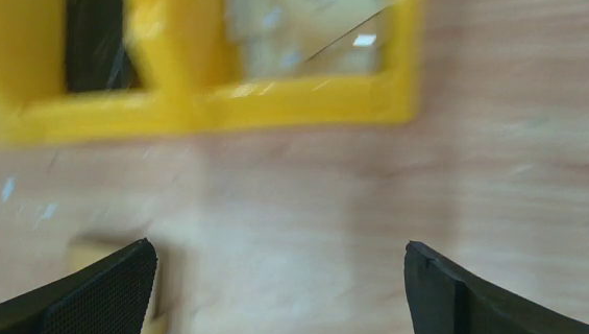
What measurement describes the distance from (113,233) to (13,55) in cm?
12.5

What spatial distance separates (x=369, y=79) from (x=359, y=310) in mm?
129

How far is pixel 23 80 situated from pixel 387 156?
22.8 cm

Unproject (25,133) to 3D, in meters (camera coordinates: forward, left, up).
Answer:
(0.280, 0.167, 0.021)

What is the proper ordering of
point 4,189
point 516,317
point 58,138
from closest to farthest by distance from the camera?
point 516,317 < point 58,138 < point 4,189

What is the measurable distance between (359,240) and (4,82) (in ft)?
0.753

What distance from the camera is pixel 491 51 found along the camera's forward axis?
24.6cm

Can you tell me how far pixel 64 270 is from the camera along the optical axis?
1.018 ft

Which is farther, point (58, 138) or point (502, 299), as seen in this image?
point (58, 138)

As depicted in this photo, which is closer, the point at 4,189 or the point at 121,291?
the point at 121,291

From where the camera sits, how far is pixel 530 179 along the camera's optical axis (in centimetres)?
23.5

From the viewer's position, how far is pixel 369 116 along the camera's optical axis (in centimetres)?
23.2

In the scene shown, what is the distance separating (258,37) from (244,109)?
54 millimetres

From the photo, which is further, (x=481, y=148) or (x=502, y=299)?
(x=481, y=148)

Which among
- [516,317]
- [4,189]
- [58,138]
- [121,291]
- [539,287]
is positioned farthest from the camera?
[4,189]

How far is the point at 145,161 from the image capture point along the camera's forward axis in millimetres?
299

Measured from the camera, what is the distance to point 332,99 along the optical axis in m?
0.228

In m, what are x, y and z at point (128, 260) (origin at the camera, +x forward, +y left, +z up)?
(0.124, 0.046, -0.026)

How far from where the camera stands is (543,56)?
23.9 cm

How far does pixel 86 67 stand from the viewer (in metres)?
0.297

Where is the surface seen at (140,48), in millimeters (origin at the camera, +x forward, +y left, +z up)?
(219, 74, 57)

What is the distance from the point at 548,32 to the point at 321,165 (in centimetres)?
14.0

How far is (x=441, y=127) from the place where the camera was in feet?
0.819
